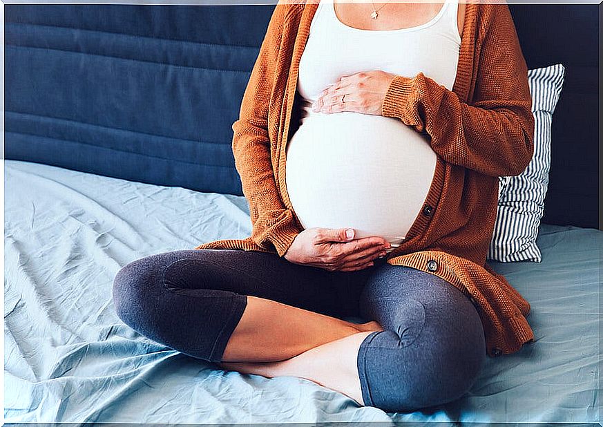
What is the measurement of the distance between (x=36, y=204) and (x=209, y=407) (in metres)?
0.96

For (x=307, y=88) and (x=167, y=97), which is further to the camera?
(x=167, y=97)

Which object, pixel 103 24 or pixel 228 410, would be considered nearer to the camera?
pixel 228 410

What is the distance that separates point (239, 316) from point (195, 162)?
0.89 meters

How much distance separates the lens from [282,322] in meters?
1.05

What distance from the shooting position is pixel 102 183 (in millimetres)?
1839

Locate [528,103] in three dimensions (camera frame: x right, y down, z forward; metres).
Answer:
(0.40, -0.19, 1.19)

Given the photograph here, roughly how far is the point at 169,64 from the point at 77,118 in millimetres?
330

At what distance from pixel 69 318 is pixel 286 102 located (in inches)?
21.6

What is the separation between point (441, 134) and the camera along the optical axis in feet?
3.62

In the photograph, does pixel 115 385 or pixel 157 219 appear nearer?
pixel 115 385

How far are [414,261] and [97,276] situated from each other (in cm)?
64

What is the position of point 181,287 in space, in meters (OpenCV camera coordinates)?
(-0.19, 0.12, 1.05)

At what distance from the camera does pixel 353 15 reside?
123cm

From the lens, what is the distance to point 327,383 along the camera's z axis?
979 millimetres

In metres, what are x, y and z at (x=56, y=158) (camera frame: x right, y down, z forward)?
(-0.72, -0.16, 1.97)

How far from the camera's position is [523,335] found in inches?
41.3

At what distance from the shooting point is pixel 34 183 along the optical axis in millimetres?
1811

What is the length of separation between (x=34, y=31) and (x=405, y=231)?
135cm

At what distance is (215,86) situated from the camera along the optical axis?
1.78m

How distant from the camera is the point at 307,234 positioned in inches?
44.5

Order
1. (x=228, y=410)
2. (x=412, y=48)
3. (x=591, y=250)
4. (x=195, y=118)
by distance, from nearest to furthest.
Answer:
(x=228, y=410) → (x=412, y=48) → (x=591, y=250) → (x=195, y=118)

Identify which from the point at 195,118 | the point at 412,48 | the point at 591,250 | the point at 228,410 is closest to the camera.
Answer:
the point at 228,410
